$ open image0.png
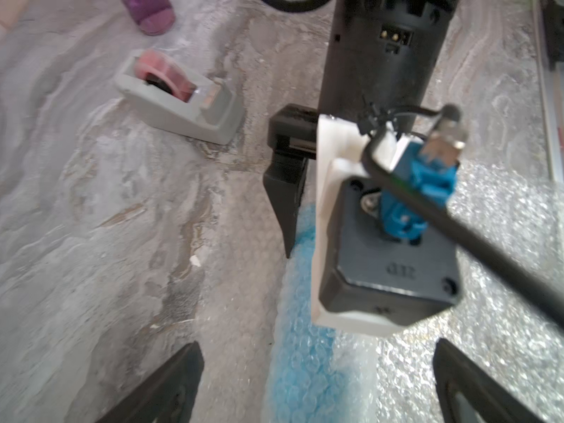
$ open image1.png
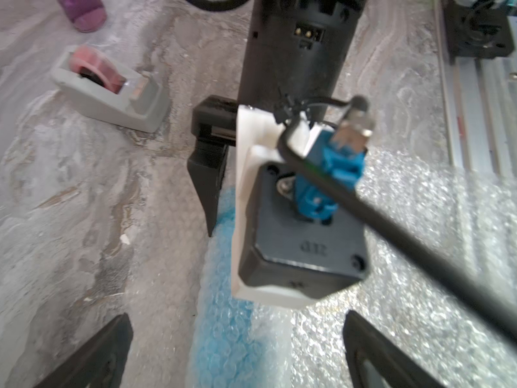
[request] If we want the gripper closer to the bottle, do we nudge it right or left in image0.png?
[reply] left
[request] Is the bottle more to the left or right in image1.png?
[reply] left
